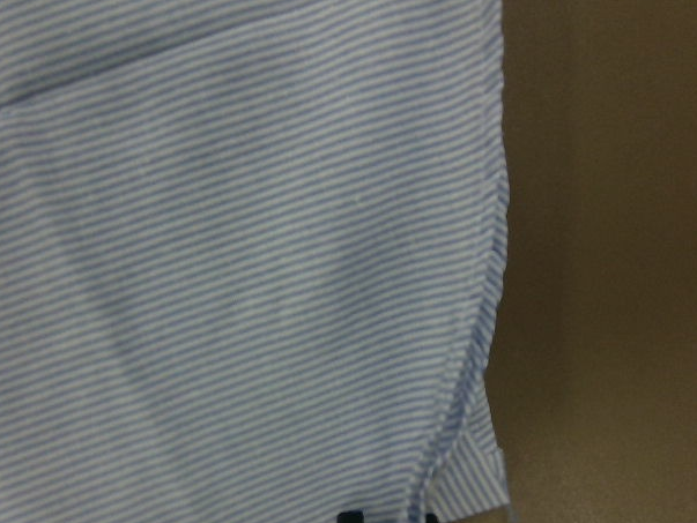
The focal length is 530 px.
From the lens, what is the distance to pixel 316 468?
5.93 inches

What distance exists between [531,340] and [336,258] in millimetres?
61

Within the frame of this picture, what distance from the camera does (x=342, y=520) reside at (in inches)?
5.93

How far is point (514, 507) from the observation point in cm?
15.8

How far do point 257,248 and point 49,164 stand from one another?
0.06 meters

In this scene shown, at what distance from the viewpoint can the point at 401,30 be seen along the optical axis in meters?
0.14

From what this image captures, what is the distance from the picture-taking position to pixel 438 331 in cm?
15.1

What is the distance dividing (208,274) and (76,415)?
0.05 metres

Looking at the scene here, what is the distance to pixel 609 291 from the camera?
0.509 ft

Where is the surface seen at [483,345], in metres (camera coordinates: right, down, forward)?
(0.038, 0.023, 0.149)

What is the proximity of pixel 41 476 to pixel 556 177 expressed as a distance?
0.532 feet

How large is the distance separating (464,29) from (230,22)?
0.06 metres

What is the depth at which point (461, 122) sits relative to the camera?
0.480 ft

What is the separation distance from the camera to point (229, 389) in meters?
0.15

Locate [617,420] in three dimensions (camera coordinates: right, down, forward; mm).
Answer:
(79, 47, 158)

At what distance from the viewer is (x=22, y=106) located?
0.14m

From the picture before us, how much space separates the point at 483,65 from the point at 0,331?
0.15 metres

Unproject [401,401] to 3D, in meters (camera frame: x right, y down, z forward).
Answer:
(0.015, 0.040, 0.152)
